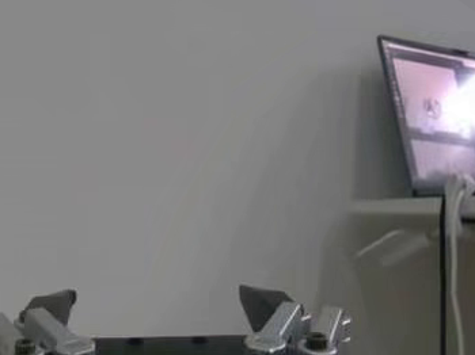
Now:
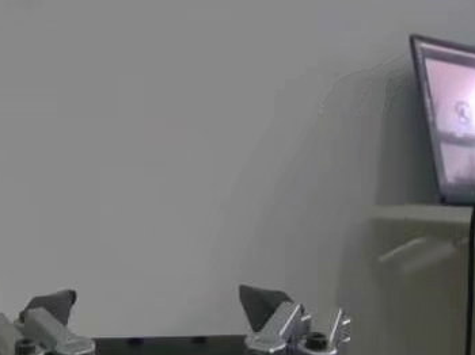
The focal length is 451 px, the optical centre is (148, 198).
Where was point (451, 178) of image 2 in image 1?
[422, 172]
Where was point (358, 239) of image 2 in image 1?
[336, 235]
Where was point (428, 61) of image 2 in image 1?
[395, 61]
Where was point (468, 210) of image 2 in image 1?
[438, 200]
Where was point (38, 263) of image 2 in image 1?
[17, 268]
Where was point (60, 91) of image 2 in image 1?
[36, 94]
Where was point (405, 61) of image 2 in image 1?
[374, 61]
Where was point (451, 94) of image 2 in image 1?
[419, 92]
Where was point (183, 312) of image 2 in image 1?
[165, 313]
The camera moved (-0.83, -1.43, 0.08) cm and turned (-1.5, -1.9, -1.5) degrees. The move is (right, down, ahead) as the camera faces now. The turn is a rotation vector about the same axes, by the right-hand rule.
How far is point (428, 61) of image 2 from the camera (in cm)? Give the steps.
Same point in image 1: (395, 61)
Lens distortion: small
Corrected for the turn = (395, 61) rotated by (1.5, 1.9, 1.5) degrees = (421, 52)
Disparity in y = 52 - 61 = -9 px, too small to triangulate
Estimated depth ≈ 65.9 cm
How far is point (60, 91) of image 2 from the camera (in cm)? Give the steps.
Same point in image 1: (36, 94)
Lens distortion: small
Corrected for the turn = (36, 94) rotated by (1.5, 1.9, 1.5) degrees = (54, 80)
Disparity in y = 80 - 91 = -11 px
Pixels from centre = 80 - 198 = -118 px
Depth = (focal length · move down - pixels from centre · move ahead) / disparity = (451 · (-1.43) - (-118) · 0.08) / (-11) = (-644.93 - (-9.44)) / (-11) = -635.49 / (-11) = 57.8 cm
